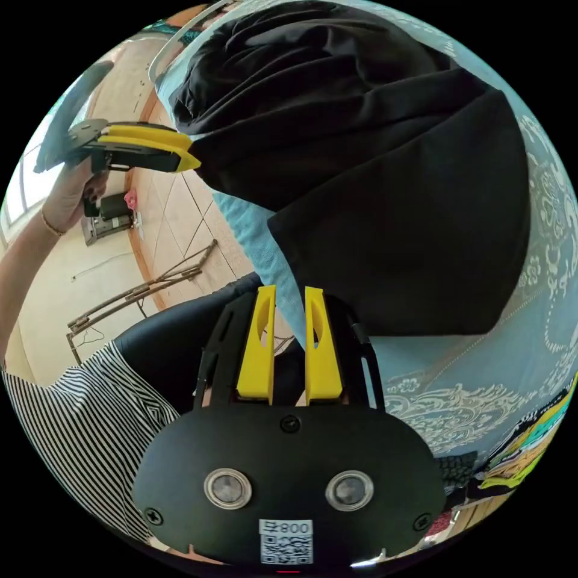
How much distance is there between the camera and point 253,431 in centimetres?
4.1

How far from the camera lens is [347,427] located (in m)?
0.042

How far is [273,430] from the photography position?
42mm

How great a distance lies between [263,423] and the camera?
0.044 meters

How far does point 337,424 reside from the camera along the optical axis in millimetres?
43

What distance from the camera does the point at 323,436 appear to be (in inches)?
1.59
